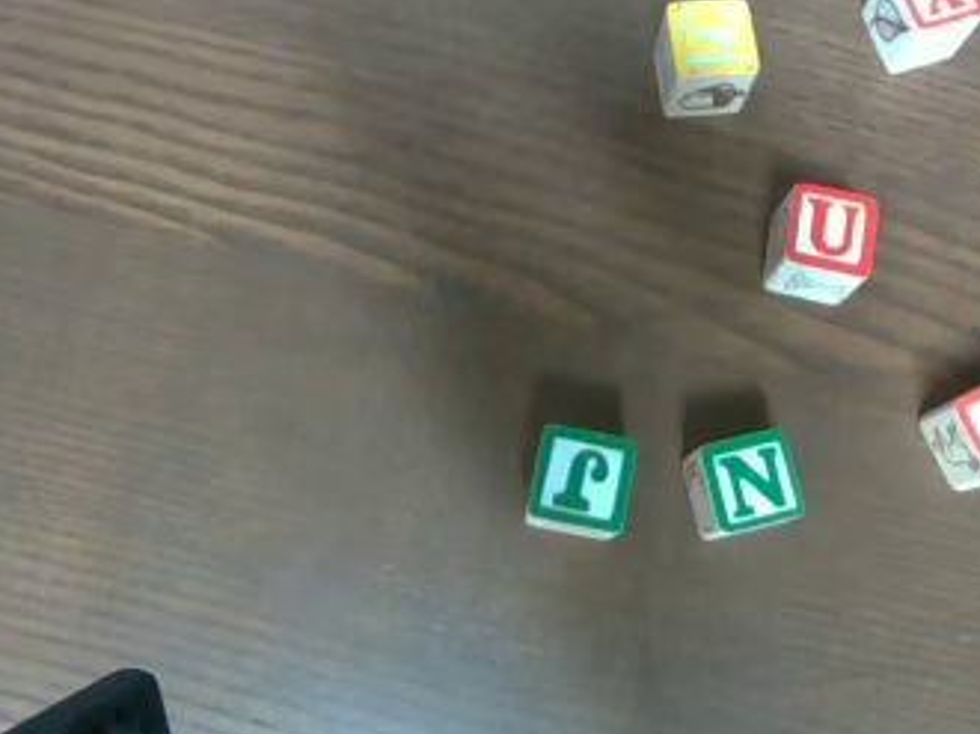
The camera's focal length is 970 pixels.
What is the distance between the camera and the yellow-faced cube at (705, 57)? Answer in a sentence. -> The range from the camera to the yellow-faced cube at (705, 57) is 0.346 m.
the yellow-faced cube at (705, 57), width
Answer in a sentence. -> Side to side, the width of the yellow-faced cube at (705, 57) is about 0.037 m.
